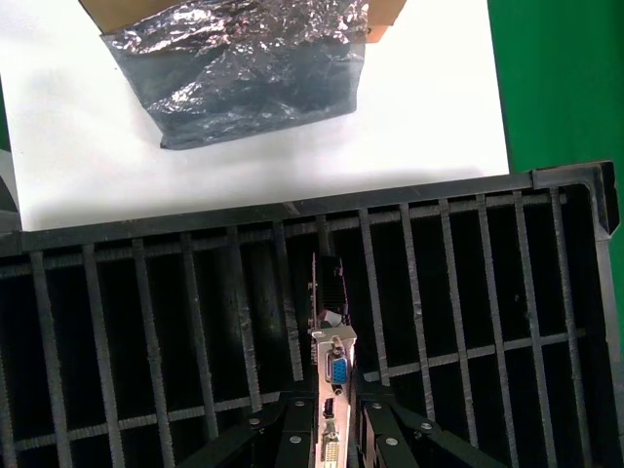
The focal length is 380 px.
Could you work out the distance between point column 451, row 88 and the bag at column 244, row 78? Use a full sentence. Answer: Point column 451, row 88 and the bag at column 244, row 78 are 27.3 cm apart.
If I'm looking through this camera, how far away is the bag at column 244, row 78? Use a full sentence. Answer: The estimated depth of the bag at column 244, row 78 from the camera is 38.5 cm.
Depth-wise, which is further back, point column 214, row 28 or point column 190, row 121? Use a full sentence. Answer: For point column 214, row 28 versus point column 190, row 121, the deeper object is point column 190, row 121.
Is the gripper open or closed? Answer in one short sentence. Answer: The gripper is closed around a computer card.
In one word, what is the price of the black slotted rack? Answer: Unknown
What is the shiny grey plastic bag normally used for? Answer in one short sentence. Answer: It is normally used to protect electronic parts during storage or shipping.
